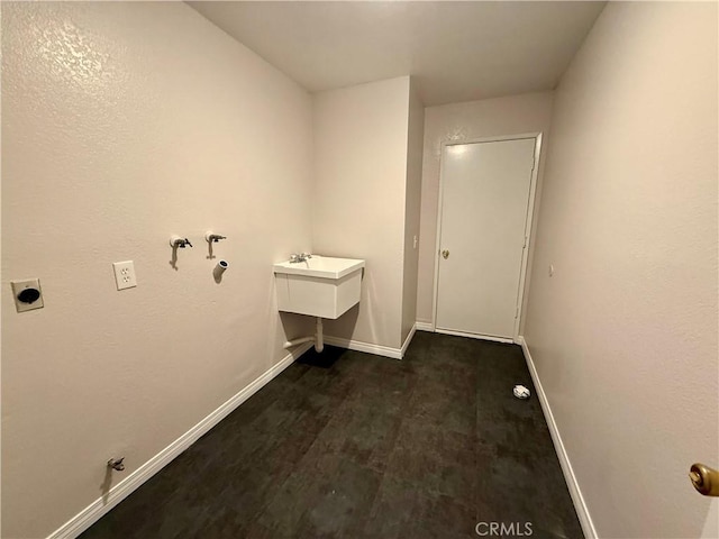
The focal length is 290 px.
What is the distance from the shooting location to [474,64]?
205 centimetres

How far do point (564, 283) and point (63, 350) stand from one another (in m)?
2.54

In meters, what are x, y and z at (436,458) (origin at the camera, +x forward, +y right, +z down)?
(1.61, 0.43, 1.06)

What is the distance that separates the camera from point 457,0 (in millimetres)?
1426

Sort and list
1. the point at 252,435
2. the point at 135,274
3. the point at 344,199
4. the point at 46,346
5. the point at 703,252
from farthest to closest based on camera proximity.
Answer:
1. the point at 344,199
2. the point at 252,435
3. the point at 135,274
4. the point at 46,346
5. the point at 703,252

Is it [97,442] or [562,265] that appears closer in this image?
[97,442]

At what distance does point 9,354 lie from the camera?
985 mm

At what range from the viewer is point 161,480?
1.47 m

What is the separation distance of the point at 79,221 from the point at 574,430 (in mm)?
2444

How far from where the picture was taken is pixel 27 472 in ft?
3.47

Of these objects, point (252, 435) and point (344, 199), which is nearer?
point (252, 435)

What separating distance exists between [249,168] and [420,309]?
90.7 inches

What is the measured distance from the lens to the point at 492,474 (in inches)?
59.3

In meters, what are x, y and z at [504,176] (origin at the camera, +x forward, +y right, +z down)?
(2.76, 1.40, -0.89)

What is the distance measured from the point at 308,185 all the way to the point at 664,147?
7.47 ft

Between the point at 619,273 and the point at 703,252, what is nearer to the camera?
the point at 703,252

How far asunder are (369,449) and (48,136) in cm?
204

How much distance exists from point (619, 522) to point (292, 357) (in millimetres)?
2220

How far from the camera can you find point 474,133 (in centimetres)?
277

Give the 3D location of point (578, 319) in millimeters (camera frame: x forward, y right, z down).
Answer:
(1536, 1167, 267)

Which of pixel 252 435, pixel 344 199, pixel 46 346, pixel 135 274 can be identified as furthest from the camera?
pixel 344 199

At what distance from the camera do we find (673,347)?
82 centimetres

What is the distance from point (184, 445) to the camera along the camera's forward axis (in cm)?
166
